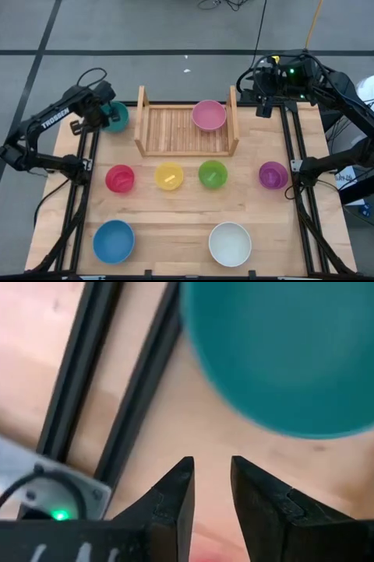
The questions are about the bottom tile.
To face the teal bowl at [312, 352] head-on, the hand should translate 8 cm right and 4 cm up.
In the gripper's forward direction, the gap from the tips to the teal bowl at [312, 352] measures 10 cm.
